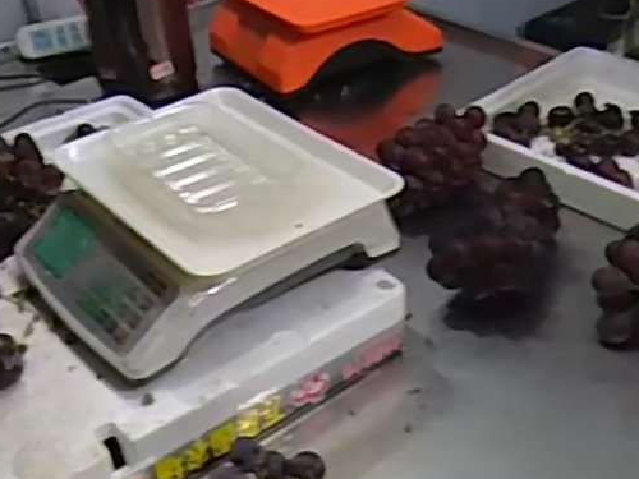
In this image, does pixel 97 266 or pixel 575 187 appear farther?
pixel 575 187

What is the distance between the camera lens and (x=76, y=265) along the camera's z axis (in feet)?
2.54

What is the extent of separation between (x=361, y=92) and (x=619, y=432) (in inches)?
29.44

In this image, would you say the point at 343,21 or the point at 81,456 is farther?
the point at 343,21

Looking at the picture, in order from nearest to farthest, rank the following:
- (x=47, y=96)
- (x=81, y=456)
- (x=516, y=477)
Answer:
1. (x=81, y=456)
2. (x=516, y=477)
3. (x=47, y=96)

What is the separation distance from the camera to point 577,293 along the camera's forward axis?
93.0 centimetres

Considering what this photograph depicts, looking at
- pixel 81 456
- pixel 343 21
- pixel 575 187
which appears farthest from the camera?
pixel 343 21

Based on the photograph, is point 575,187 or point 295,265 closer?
point 295,265

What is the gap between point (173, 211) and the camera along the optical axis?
30.45 inches

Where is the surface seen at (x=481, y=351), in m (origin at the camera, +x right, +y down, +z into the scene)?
(0.156, 0.109, 0.849)

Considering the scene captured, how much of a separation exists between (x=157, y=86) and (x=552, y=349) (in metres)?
0.73

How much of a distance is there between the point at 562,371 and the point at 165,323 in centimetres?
37.9

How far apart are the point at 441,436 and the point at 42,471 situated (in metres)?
0.33

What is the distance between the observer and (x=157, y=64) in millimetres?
1305

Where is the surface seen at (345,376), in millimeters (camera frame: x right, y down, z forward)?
(24, 124, 796)

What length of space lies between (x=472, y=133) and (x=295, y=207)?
384 mm

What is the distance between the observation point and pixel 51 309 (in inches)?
30.28

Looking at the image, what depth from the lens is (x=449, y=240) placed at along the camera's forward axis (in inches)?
34.04

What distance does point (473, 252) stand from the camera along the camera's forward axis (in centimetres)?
83.8

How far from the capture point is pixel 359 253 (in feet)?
2.64

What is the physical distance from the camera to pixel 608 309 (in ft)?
2.71

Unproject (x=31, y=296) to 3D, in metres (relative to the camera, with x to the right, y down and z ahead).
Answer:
(-0.259, 0.052, 0.793)

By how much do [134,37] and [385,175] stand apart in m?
0.64
